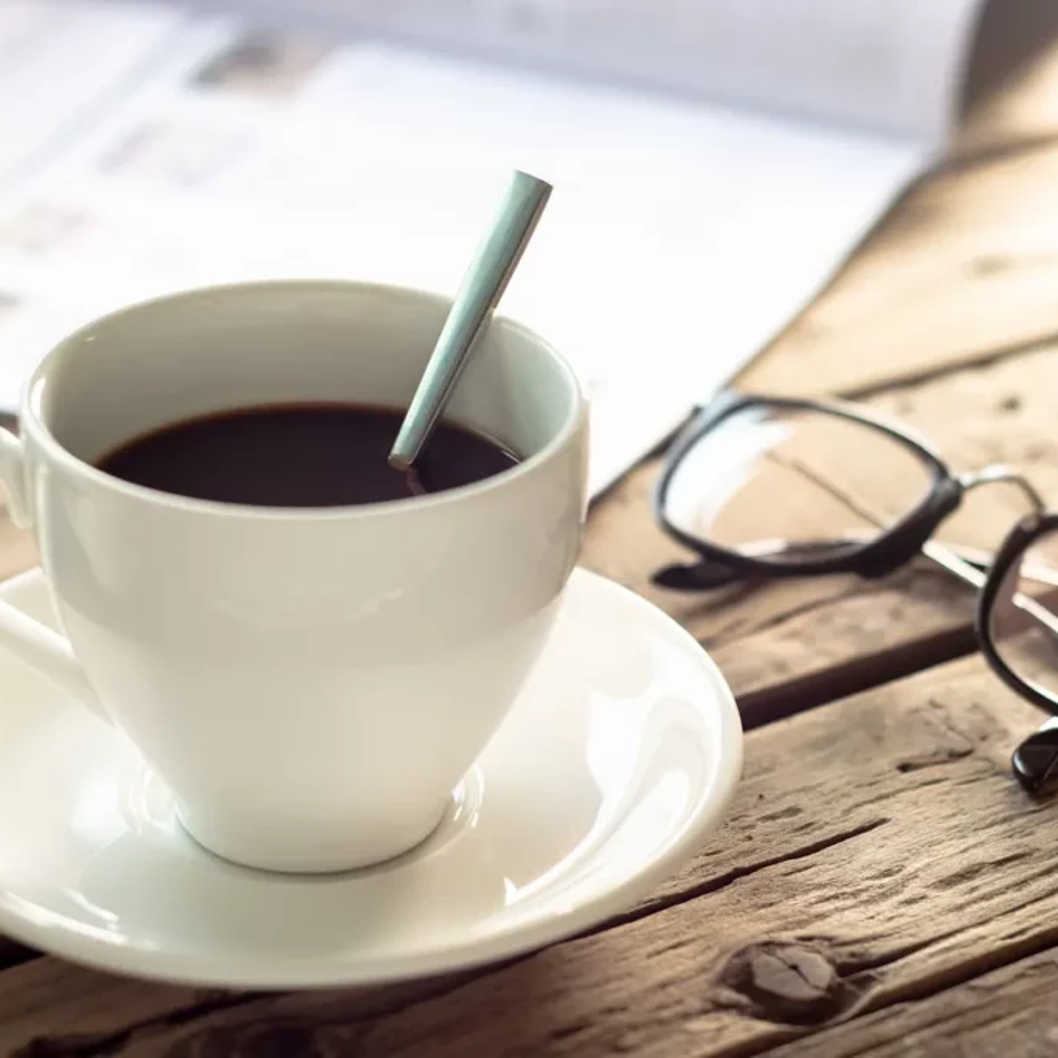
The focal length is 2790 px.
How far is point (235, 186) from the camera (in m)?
0.729
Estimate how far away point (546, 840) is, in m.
0.462
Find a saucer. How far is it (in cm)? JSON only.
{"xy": [241, 926], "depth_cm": 43.6}
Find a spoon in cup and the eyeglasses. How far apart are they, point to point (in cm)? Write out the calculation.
Spoon in cup: at (467, 317), depth ≈ 46.5 cm
Eyeglasses: at (1021, 588), depth ≈ 55.7 cm
Difference in the image plane ≈ 11.7 cm
Depth difference = 55.7 − 46.5 = 9.2 cm
Distance = √(difference in the image plane² + depth difference²) = √(11.7² + 9.2²) = 14.9 cm
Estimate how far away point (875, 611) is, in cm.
55.5
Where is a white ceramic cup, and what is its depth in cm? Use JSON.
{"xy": [275, 599], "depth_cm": 41.7}
